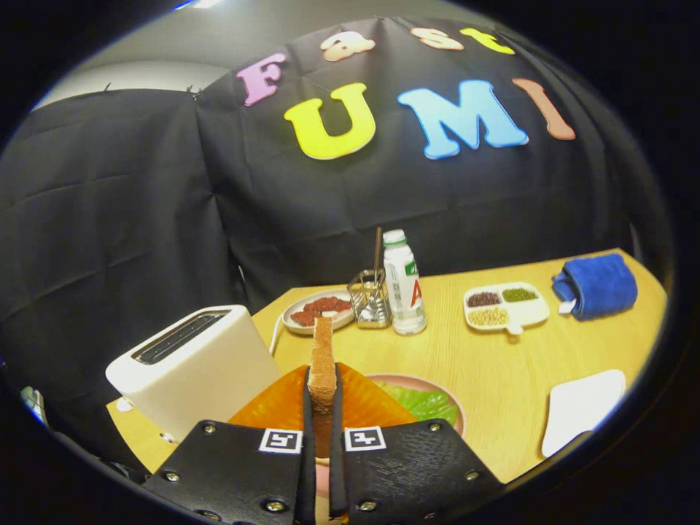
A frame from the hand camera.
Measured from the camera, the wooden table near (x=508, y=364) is 23.5 centimeters away.
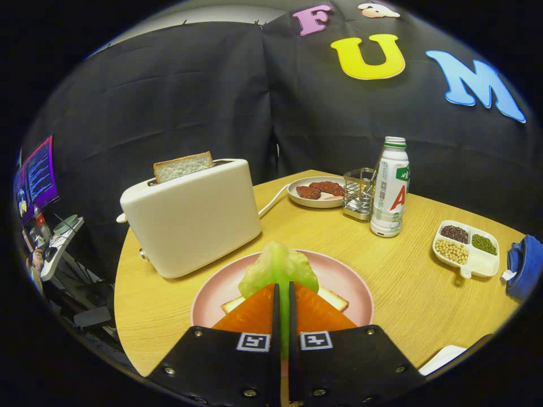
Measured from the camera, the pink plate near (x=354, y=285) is 17.6 centimeters away.
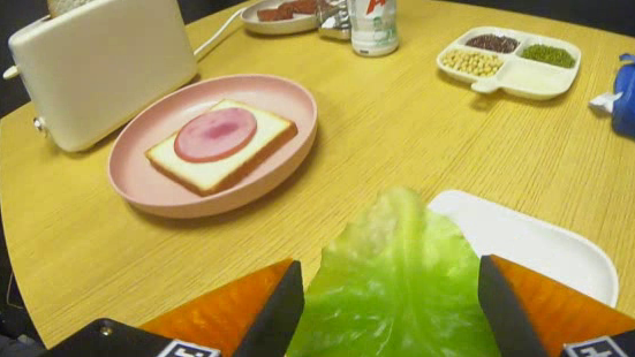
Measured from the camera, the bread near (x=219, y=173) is 28.9 centimeters away.
